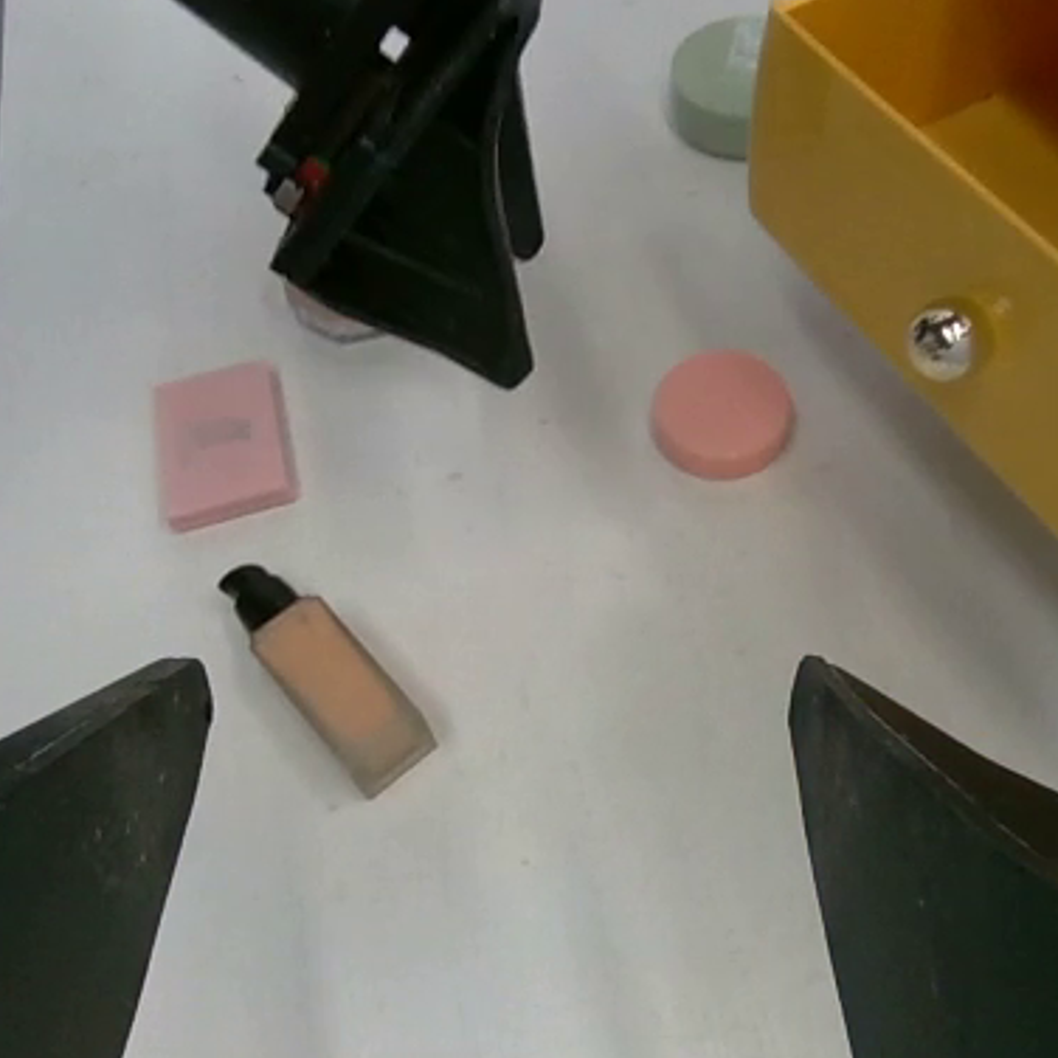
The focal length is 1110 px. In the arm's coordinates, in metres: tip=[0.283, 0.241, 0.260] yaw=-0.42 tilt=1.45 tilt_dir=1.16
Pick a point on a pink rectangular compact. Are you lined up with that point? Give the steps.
Pink rectangular compact: pixel (226, 440)
Spot straight below the gripper: (564, 1020)
Error right in the picture ≈ -0.143 m
Error up in the picture ≈ 0.229 m
Picture right, in the arm's axes = (cos(yaw), sin(yaw)) = (cos(-0.42), sin(-0.42)) = (0.913, -0.408)
Picture up, in the arm's axes = (-sin(yaw), cos(yaw)) = (0.408, 0.913)
Move = error right · picture right + error up · picture up = -0.143 · (0.913, -0.408) + 0.229 · (0.408, 0.913) = (-0.037, 0.267) m
New position = tip + move = (0.283, 0.241) + (-0.037, 0.267) = (0.246, 0.508) m
Distance to move = √((-0.037)² + 0.267²) = 0.270 m
Lined up (within 0.02 m)? 0.270 ≥ 0.02, so no
